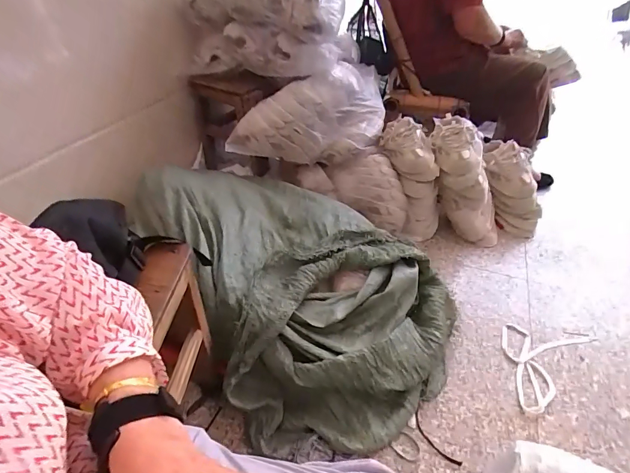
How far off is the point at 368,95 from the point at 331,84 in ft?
0.519

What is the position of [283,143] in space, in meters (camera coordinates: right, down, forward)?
(-0.087, -0.256, 1.050)

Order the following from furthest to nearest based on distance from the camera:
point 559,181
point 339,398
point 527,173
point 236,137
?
point 559,181 > point 527,173 > point 236,137 > point 339,398

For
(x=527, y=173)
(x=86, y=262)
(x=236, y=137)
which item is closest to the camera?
(x=86, y=262)

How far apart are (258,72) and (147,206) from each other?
48.8 cm

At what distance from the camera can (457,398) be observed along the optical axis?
870mm

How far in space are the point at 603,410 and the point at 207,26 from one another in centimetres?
137.1

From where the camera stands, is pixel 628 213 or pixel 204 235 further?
pixel 628 213

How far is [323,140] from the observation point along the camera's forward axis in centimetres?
109.2

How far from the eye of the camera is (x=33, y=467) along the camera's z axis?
0.736 ft

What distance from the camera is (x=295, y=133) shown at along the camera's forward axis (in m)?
1.061

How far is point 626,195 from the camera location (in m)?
1.534

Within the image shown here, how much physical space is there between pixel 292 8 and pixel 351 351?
30.81 inches

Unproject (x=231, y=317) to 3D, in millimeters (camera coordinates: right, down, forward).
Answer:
(-171, 164, 774)

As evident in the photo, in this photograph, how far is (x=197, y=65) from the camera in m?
1.126

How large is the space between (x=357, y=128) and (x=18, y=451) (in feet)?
3.563

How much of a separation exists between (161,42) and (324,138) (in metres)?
0.580

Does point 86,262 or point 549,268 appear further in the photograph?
point 549,268

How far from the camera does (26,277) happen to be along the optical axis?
0.306m

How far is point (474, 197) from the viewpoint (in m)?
1.215

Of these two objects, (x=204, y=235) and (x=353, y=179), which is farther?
(x=353, y=179)

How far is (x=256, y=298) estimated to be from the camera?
789mm

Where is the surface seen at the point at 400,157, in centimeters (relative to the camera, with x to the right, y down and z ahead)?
(27.0, -24.9, 119.9)
